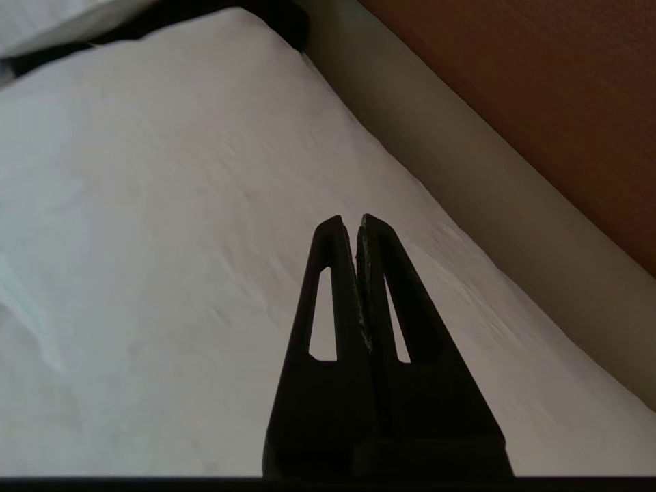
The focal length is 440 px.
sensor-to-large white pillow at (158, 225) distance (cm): 28
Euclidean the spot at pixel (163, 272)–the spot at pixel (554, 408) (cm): 25
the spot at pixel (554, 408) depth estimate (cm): 27
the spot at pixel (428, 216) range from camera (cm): 36
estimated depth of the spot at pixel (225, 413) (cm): 24
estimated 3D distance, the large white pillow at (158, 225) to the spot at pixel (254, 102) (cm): 14
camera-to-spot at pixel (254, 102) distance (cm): 36
